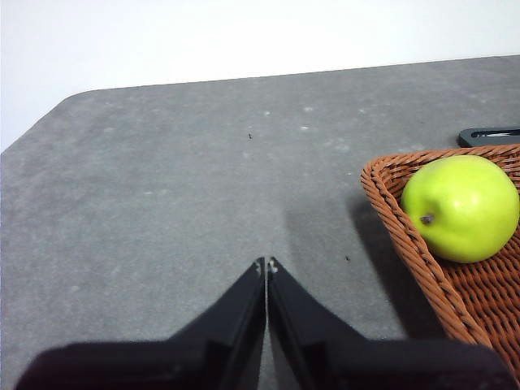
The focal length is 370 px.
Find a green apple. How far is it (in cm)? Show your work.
Pixel: (461, 201)
Edge pixels: (435, 161), (495, 253)
Apparent span = √((495 - 435)² + (253 - 161)²) = 110 px
True span ≈ 7.1 cm
Distance = focal length · true span / apparent span = 370 · 7.1 / 110 = 23.9 cm
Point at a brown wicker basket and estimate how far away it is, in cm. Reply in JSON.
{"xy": [474, 298], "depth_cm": 24.1}
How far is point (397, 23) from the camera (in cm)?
68.9
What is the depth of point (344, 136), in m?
0.49
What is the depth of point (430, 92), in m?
0.60
